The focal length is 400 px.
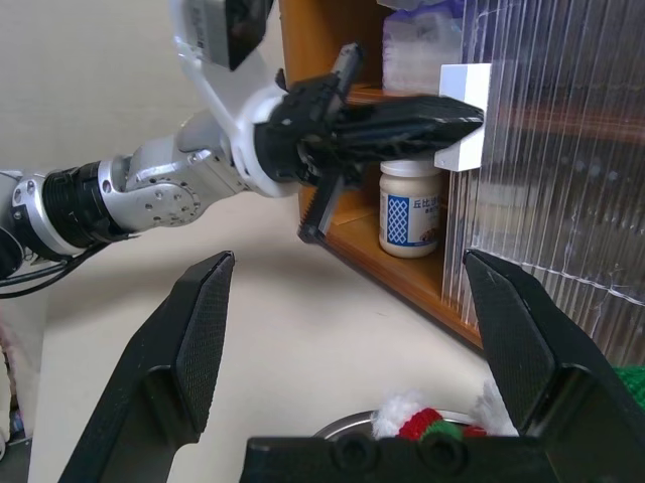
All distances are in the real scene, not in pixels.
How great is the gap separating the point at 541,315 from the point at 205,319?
0.219 feet

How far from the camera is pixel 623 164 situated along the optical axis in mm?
177

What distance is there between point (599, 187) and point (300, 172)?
14.7 cm

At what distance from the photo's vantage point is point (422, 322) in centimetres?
32.3

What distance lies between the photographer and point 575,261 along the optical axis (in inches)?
8.18

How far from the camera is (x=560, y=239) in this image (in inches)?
8.31

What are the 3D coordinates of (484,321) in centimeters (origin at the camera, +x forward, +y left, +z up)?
(9.6, -4.1, -1.9)

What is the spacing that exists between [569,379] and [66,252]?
0.325 meters

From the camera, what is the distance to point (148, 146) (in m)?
0.269

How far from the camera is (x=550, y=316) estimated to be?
0.075 m

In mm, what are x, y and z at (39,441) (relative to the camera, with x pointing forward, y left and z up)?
(250, 175, -127)

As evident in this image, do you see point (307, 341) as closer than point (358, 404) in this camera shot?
No

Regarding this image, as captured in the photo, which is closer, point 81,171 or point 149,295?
point 81,171

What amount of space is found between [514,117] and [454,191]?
0.062m

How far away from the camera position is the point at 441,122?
16.7 cm

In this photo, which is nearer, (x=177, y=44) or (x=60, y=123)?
(x=177, y=44)

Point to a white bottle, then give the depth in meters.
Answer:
(411, 210), 0.341 meters

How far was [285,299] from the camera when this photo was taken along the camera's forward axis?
36.3cm
